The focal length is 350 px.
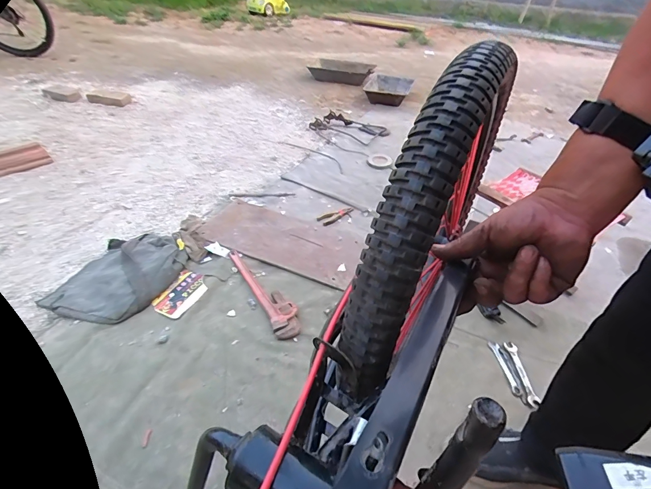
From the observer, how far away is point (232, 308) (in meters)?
1.010

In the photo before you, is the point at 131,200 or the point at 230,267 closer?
the point at 230,267

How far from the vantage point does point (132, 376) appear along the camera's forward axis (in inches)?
32.25

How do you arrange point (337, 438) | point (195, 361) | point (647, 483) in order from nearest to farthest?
1. point (647, 483)
2. point (337, 438)
3. point (195, 361)

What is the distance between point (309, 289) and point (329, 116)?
141.8 cm

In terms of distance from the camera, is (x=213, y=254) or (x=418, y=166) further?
(x=213, y=254)

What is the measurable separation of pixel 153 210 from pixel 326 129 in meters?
1.079

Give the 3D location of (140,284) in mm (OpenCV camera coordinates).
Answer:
(-520, 111, 992)

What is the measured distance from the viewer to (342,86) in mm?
2637

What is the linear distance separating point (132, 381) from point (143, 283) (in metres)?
0.286

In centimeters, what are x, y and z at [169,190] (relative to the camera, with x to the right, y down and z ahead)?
(-67.7, -23.3, 152.5)

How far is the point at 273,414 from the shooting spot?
2.550 ft

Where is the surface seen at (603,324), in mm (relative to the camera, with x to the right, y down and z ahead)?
(370, 106, 468)

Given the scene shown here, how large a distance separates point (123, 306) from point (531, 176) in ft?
3.945

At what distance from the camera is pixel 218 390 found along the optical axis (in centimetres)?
81.4

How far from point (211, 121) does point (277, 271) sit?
1486 mm

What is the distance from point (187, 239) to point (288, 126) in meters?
1.152

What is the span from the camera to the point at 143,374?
32.54 inches

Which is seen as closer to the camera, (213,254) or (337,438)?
(337,438)

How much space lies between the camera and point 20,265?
111.0 cm

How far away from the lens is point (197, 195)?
4.895 ft

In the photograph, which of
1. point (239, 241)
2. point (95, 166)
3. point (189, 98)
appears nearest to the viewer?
point (239, 241)

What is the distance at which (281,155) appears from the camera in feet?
5.924
